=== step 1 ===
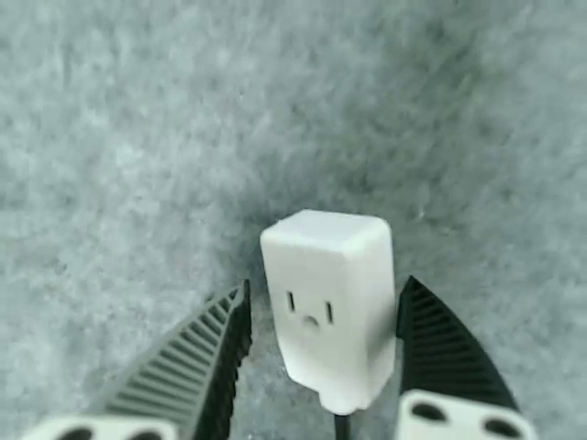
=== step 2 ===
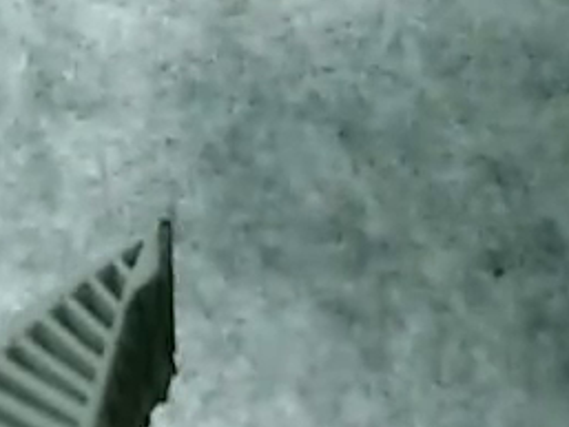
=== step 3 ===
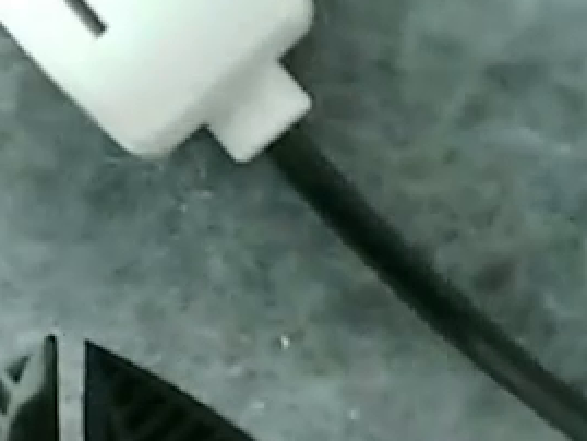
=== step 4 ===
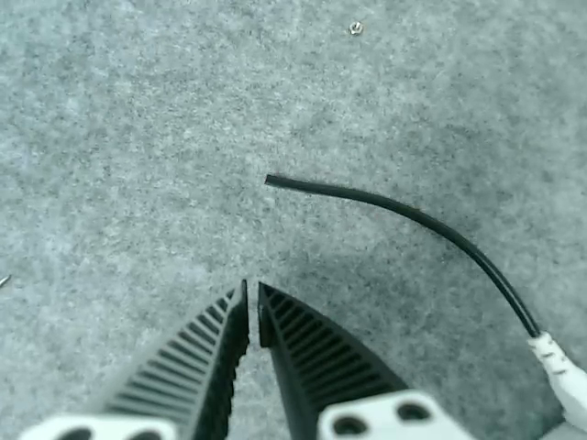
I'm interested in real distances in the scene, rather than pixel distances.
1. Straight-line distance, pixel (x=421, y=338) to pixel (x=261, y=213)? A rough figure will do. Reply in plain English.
From pixel (x=421, y=338) to pixel (x=261, y=213) it is 8 centimetres.
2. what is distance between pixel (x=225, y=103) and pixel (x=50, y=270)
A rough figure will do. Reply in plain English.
Measured point to point, pixel (x=225, y=103) and pixel (x=50, y=270) are 9 centimetres apart.
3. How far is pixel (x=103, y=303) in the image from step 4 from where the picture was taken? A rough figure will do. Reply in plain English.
From the lens, pixel (x=103, y=303) in the image from step 4 is about 16 centimetres away.
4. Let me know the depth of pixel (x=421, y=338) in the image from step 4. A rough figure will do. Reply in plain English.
The range from the camera to pixel (x=421, y=338) in the image from step 4 is 17 centimetres.
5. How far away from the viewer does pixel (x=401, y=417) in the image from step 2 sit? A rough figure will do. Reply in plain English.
Pixel (x=401, y=417) in the image from step 2 appears at a camera distance of 15 centimetres.
